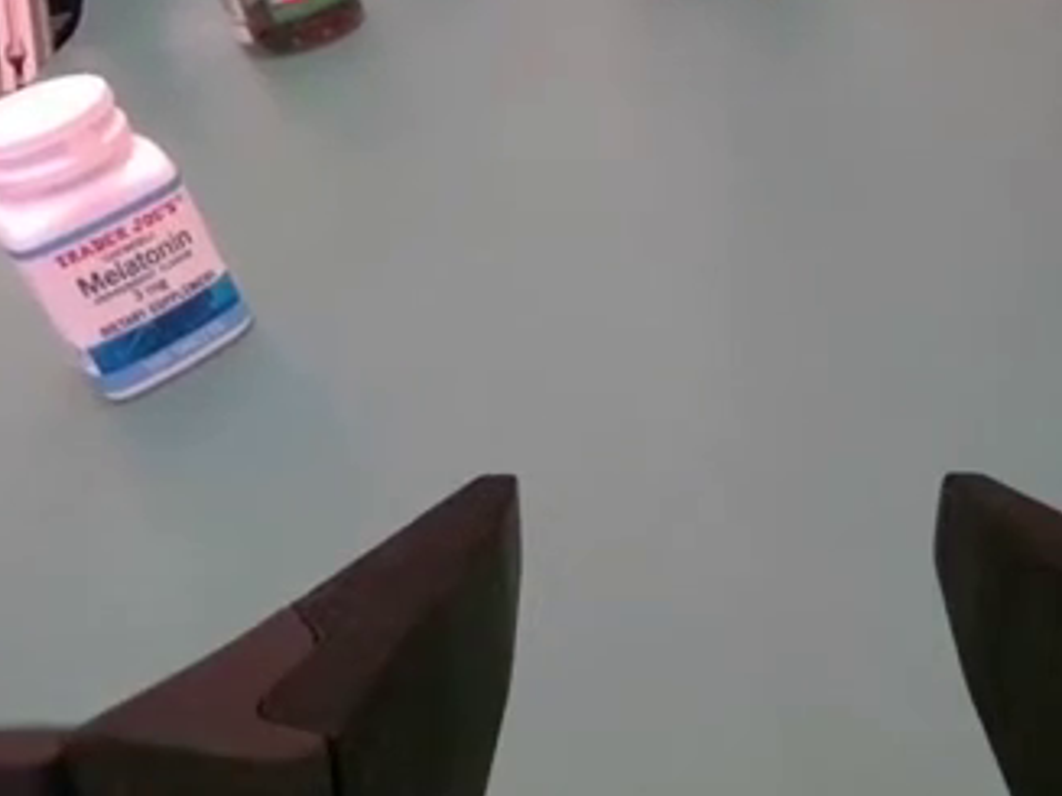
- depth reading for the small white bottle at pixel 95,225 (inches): 11
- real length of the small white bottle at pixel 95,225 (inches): 3
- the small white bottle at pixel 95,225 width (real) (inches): 2
